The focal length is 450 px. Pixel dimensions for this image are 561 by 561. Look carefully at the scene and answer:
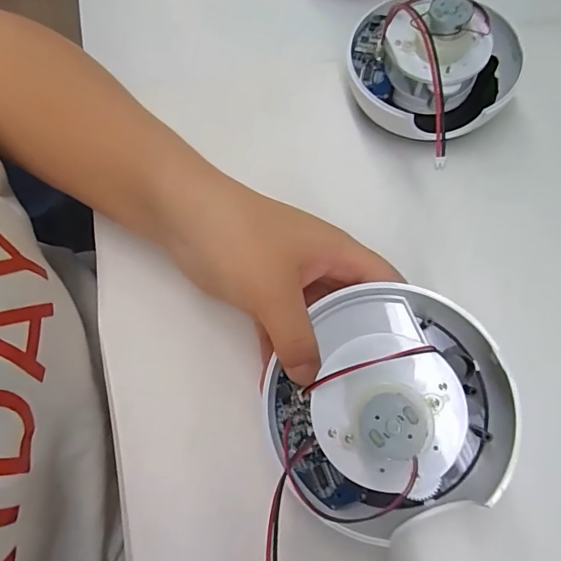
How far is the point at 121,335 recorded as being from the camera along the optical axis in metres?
0.26

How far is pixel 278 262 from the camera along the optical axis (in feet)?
0.64

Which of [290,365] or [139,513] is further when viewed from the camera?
[139,513]

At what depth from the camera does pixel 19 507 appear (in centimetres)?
20.1

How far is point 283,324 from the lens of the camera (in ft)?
0.65

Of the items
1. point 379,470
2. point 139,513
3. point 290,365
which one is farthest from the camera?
point 139,513

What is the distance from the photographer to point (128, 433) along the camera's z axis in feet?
0.80

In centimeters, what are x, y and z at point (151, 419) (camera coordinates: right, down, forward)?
(-7.0, 7.5, 24.8)

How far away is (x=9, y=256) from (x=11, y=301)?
0.02 meters

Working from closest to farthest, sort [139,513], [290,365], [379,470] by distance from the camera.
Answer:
[379,470]
[290,365]
[139,513]

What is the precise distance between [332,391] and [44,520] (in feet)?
0.50

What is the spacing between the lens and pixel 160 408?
0.821 feet

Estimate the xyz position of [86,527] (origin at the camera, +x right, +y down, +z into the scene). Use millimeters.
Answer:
(-109, 138, 258)

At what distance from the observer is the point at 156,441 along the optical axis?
246 millimetres

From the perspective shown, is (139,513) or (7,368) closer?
(7,368)

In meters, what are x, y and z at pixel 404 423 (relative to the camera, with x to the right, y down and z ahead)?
(0.046, 0.052, 0.168)

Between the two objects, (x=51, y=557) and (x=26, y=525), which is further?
(x=51, y=557)

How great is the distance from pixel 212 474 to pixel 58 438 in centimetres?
8.0

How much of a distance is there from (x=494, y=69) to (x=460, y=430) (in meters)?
0.24

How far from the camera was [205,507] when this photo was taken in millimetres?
237

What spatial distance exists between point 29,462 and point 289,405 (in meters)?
0.12

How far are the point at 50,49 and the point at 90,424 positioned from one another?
8.67 inches

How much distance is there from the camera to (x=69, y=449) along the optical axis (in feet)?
0.78
